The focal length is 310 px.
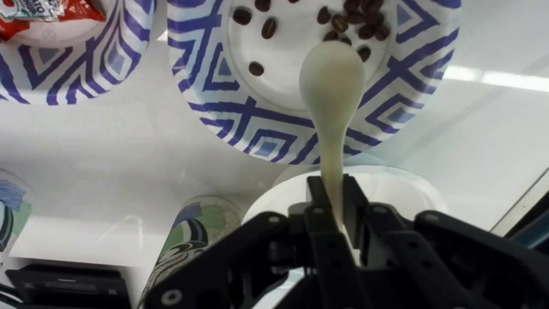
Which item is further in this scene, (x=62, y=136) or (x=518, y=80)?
(x=62, y=136)

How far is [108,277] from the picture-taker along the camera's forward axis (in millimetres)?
342

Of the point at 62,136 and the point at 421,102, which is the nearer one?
the point at 421,102

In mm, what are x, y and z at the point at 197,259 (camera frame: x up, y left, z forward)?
(-32, 25, 99)

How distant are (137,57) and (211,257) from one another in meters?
0.117

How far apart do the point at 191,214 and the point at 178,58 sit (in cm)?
14.0

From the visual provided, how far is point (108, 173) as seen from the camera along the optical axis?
262mm

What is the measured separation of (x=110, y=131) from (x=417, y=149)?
0.235 m

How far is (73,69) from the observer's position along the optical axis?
0.176 metres

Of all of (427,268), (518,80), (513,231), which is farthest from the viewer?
(513,231)

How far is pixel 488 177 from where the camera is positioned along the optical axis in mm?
264

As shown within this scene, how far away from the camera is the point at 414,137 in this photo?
0.239m

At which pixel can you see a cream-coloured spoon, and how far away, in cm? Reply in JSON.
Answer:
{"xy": [331, 98], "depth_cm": 16.9}

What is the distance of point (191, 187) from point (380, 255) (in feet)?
0.650

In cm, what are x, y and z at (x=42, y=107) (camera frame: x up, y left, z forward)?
(3.4, 16.5, 22.1)

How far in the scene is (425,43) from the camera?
0.537ft

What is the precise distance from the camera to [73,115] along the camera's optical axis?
0.225 meters

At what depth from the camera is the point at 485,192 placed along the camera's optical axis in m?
0.275
